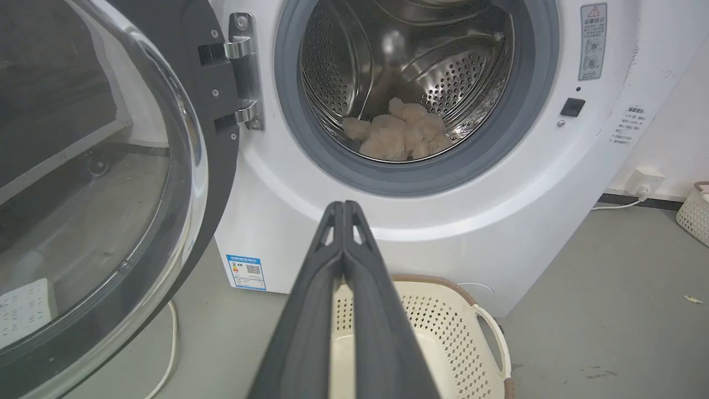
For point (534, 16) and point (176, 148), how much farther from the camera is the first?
approximately 3.8 centimetres
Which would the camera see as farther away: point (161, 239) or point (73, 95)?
point (161, 239)
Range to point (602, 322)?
approximately 60.8 centimetres
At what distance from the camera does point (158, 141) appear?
approximately 23.9 centimetres
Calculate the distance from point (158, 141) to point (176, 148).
approximately 2.3 centimetres
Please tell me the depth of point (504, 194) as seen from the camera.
approximately 40.5 centimetres
